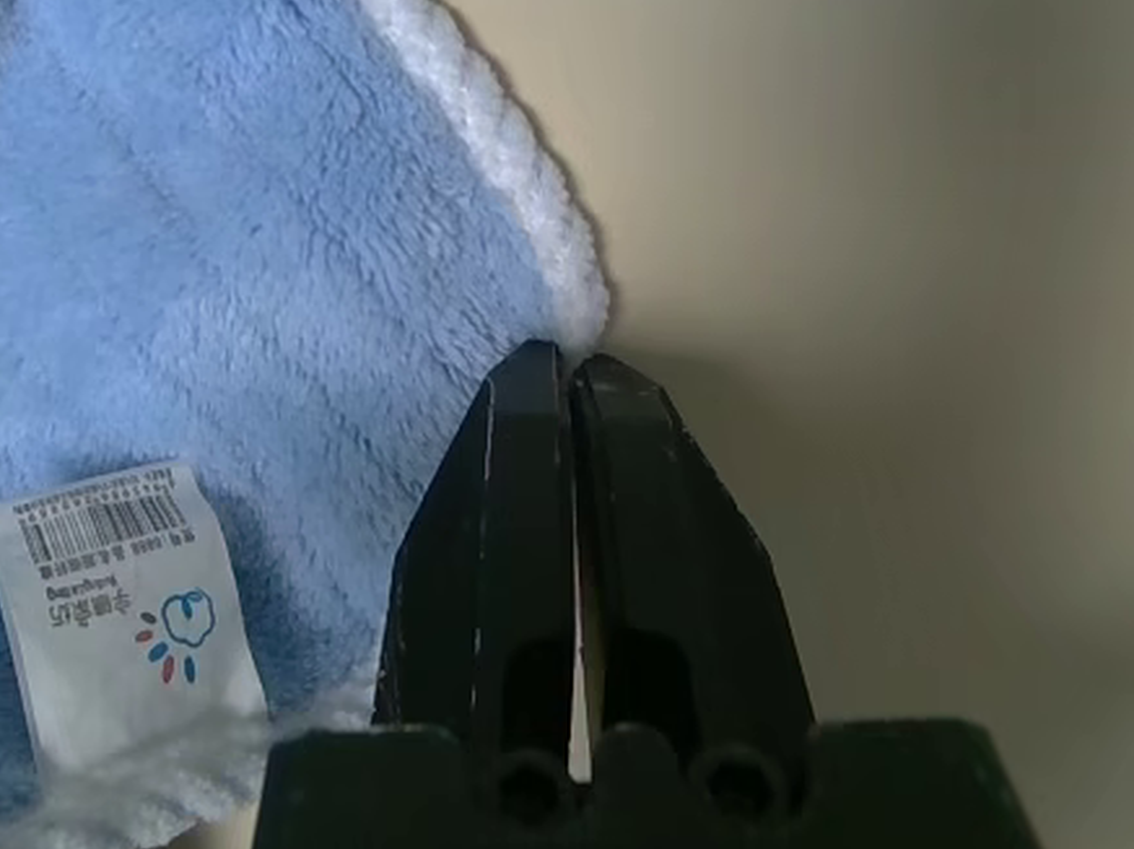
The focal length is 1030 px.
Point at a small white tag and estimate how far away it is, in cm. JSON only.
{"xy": [125, 601], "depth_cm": 11.5}
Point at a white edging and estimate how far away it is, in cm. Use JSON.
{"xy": [419, 37], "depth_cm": 11.4}
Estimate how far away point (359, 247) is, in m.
0.113
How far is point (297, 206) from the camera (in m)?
0.114
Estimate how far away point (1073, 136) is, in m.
0.114
